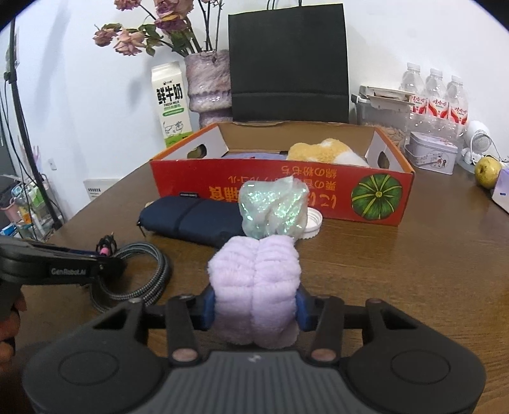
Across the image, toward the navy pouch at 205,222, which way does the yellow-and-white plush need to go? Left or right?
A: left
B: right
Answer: A
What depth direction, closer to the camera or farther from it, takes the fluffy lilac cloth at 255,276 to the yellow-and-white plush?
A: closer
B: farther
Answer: B
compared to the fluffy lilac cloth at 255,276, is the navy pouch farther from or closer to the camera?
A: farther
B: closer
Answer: A
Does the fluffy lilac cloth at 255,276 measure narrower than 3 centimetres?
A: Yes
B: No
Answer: B
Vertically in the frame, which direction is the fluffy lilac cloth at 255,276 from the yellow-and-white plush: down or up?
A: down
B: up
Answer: A
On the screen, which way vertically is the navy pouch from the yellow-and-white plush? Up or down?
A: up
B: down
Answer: B
